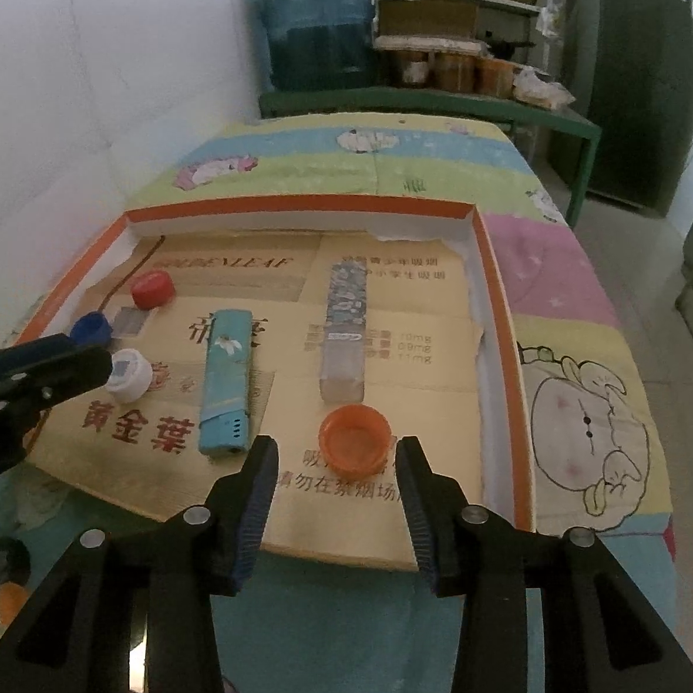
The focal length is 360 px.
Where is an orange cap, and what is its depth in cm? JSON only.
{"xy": [355, 440], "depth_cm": 15.2}
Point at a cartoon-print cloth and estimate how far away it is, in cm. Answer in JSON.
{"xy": [581, 395], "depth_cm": 16.5}
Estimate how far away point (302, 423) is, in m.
0.166
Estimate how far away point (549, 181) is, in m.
1.535
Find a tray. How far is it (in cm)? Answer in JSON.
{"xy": [498, 325], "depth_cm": 17.0}
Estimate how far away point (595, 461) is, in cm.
14.0
